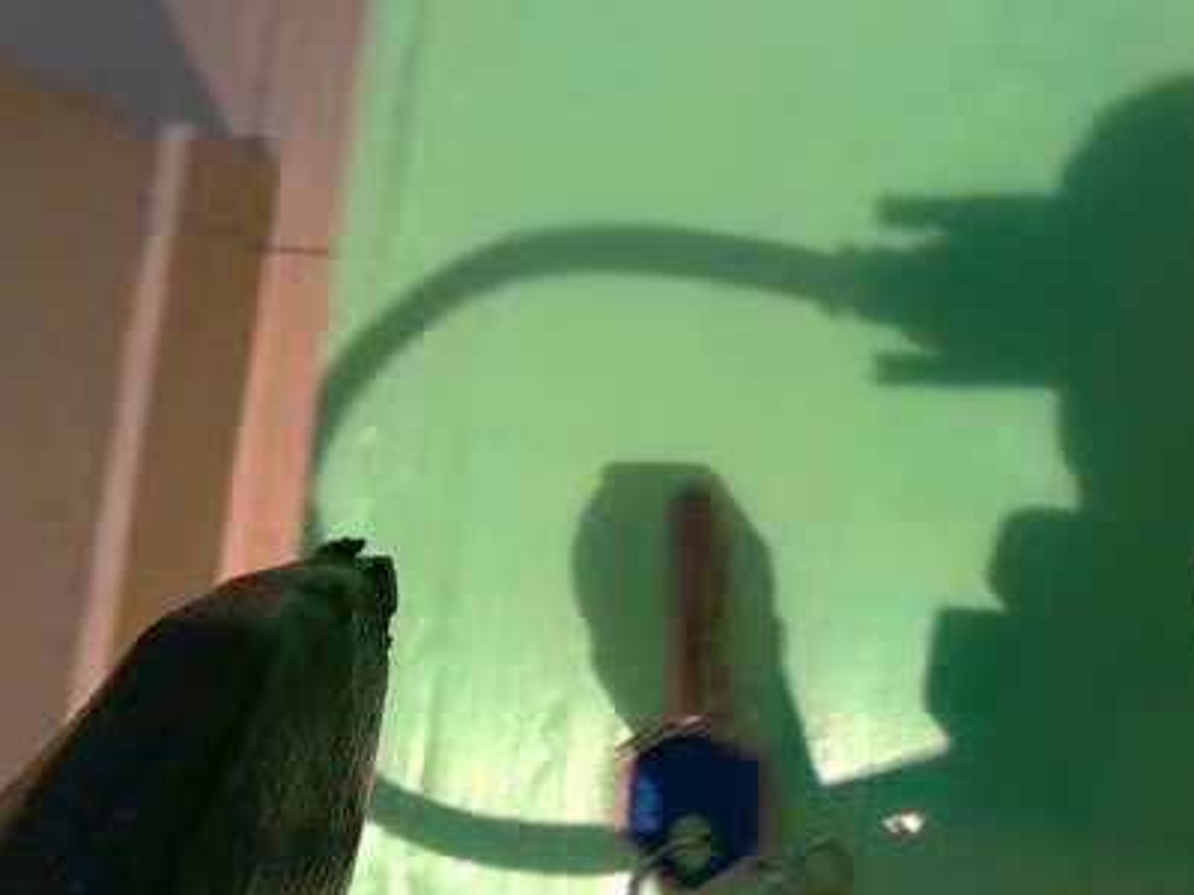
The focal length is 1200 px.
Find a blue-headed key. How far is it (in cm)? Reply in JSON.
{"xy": [694, 780], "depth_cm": 13.4}
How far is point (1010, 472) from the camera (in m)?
0.130
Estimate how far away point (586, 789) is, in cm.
14.0
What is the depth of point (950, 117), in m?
0.138
